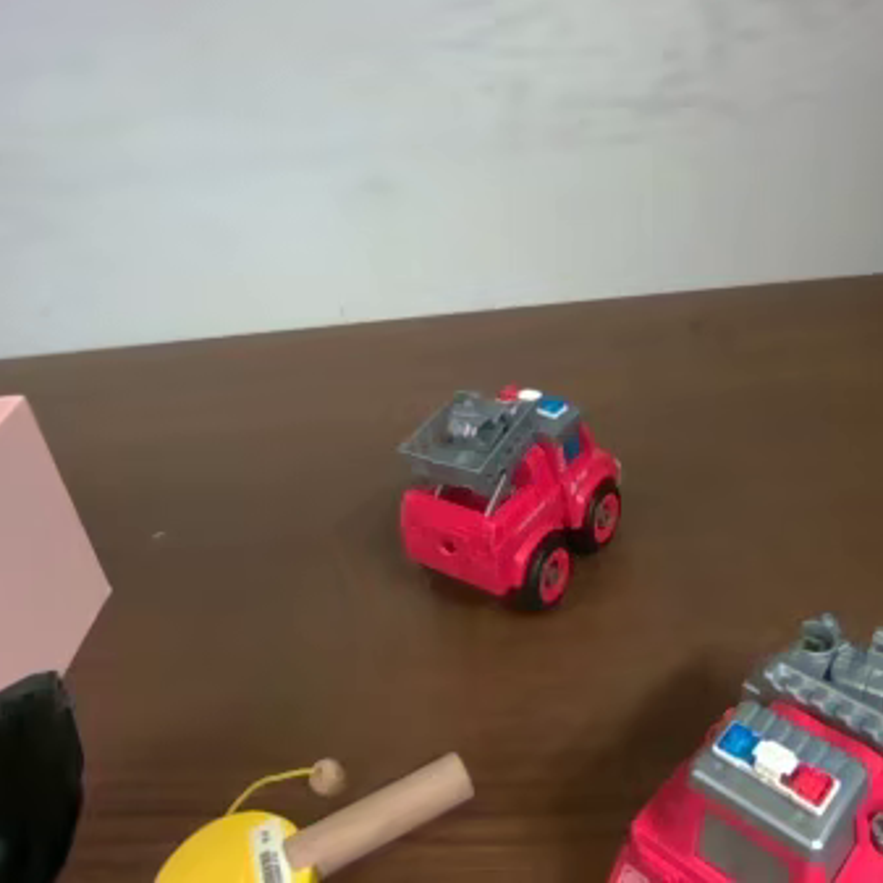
1. How far should the end effector advance along its axis to be level with the red toy car at x=514, y=504, in cm?
20.9 cm
2. Exercise: find the lateral displacement from the fingertips to the red toy car at x=514, y=504. Report lengths in cm.
0.9 cm to the right
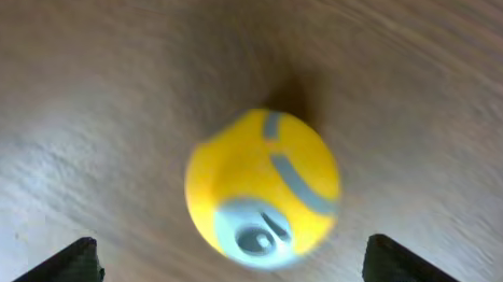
3. How far should the end effector advance along its axis to be level with the yellow toy, in cm?
2.1 cm
4. Exercise: find the lateral displacement from the fingertips to the yellow toy. Report lengths in cm.
0.9 cm to the right
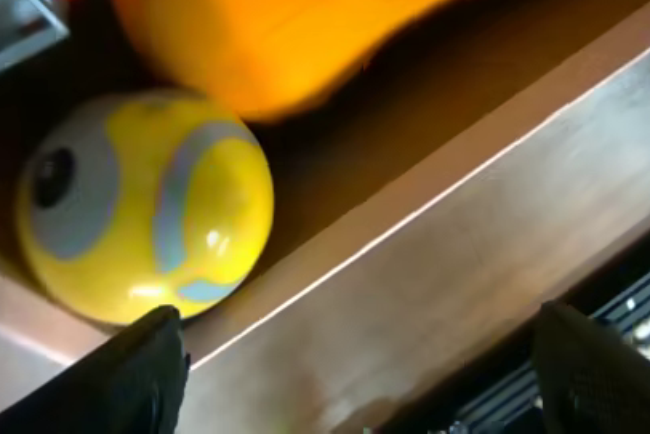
5. How far should the end effector advance along its axis to be level with the yellow toy at x=144, y=207, in cm?
1.8 cm
6. Exercise: find the lateral displacement from the fingertips to the yellow toy at x=144, y=207. Report lengths in cm.
4.4 cm to the left
